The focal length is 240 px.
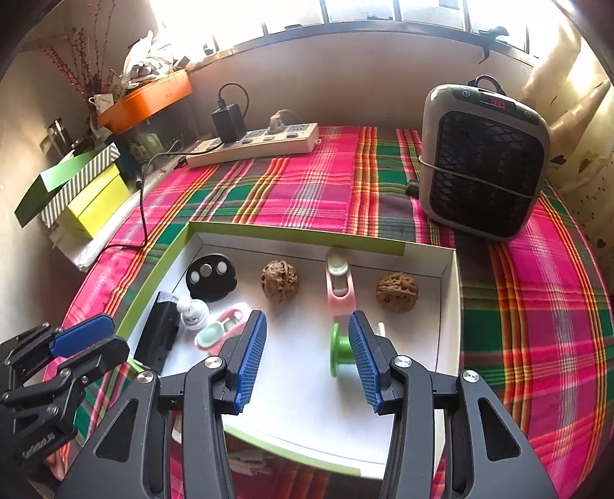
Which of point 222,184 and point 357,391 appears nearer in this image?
point 357,391

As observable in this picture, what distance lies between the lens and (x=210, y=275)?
0.602ft

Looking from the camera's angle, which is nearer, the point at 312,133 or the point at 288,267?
the point at 288,267

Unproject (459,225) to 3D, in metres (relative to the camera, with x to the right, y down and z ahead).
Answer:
(0.141, -0.029, 0.181)

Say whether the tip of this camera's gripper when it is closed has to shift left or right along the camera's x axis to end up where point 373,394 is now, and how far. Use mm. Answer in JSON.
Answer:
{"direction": "right", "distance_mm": 23}

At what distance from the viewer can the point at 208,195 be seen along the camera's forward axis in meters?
0.314

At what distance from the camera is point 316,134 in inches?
14.03

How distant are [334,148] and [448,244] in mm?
233

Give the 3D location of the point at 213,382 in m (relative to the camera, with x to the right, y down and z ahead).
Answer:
(-0.032, 0.043, 0.069)

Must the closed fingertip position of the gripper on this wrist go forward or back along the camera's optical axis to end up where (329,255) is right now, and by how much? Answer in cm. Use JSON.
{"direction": "forward", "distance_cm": 4.4}

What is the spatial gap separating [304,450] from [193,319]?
12.5 cm

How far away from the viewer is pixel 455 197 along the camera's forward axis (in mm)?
166

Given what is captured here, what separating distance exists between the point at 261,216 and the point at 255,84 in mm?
392

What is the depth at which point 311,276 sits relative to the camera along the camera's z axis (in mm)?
191

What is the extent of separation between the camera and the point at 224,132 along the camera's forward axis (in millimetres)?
359

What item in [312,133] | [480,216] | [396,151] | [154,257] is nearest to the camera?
[480,216]

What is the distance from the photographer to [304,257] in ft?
0.654

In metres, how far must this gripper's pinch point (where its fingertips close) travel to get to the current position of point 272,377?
0.053

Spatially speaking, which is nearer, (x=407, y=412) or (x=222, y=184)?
(x=407, y=412)

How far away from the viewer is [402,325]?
0.150 m

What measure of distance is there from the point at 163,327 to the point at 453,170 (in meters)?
0.261

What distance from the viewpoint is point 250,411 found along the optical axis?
13.0 centimetres

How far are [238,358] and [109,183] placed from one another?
1.709 ft

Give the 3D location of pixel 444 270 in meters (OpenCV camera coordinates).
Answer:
(0.105, 0.010, 0.155)

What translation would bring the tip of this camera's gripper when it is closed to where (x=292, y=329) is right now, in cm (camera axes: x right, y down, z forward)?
(-1.0, 1.6, 3.6)

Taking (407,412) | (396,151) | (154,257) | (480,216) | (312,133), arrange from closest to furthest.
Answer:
(407,412) → (480,216) → (154,257) → (396,151) → (312,133)

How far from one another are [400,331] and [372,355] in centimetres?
7.8
